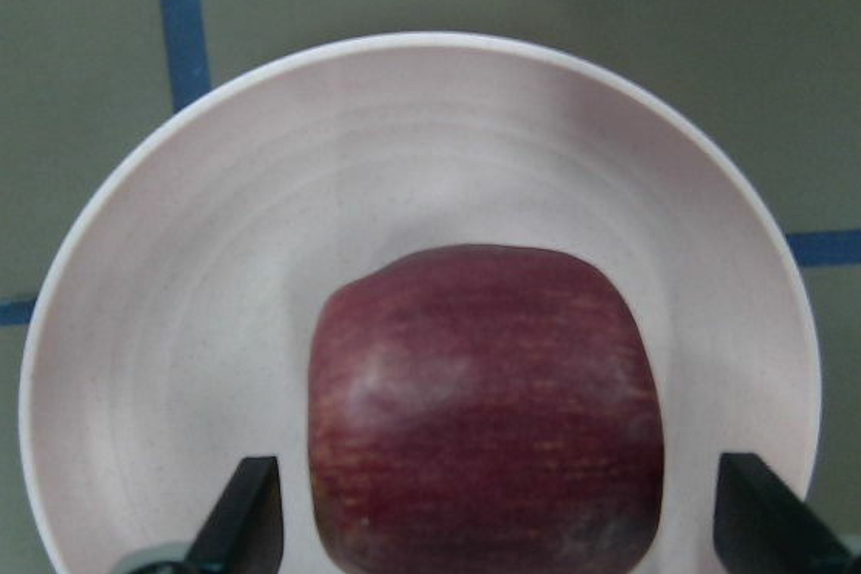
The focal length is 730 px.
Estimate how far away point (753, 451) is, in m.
0.196
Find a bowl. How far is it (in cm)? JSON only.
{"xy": [350, 155], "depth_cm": 17.8}
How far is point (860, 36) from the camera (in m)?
0.188
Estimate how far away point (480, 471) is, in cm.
12.3
